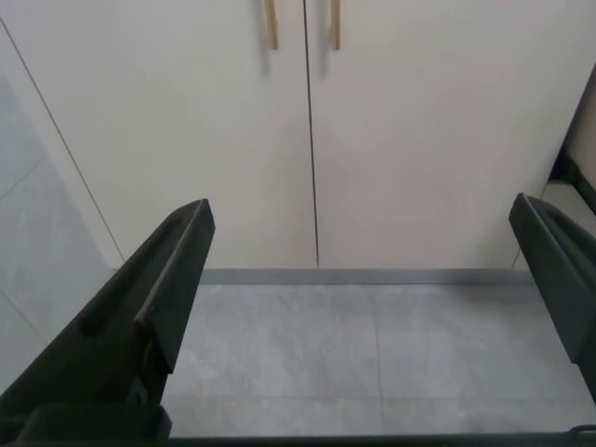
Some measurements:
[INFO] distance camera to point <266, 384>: 0.804 m
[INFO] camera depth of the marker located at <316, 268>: Not found
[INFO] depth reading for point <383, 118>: 0.608 m
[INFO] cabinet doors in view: Yes
